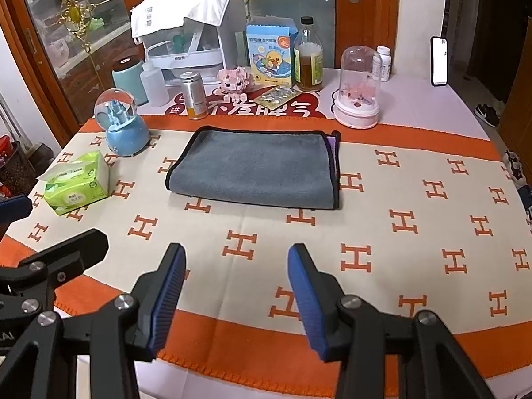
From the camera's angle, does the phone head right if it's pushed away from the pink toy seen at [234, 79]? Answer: yes
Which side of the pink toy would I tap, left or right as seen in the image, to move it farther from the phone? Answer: right
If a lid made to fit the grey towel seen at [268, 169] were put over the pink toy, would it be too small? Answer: no
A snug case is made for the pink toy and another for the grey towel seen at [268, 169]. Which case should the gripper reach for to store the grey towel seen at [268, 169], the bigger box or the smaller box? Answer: the bigger box
